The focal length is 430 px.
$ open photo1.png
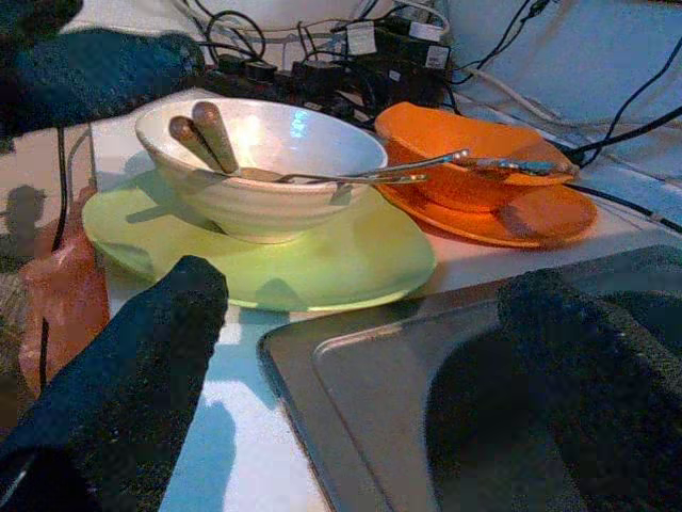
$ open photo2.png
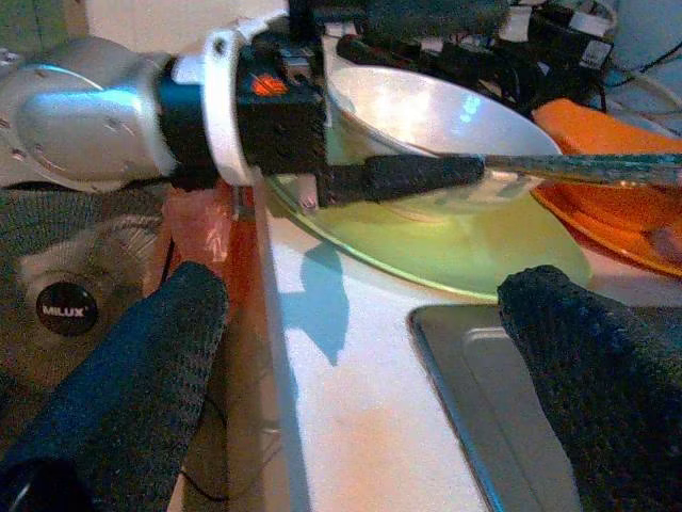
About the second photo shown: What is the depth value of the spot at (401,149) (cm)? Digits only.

21.7

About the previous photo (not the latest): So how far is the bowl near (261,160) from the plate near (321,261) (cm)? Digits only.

10.8

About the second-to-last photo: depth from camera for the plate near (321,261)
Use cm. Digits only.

27.1

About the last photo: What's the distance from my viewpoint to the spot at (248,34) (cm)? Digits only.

16.7

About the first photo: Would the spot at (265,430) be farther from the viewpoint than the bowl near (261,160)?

no

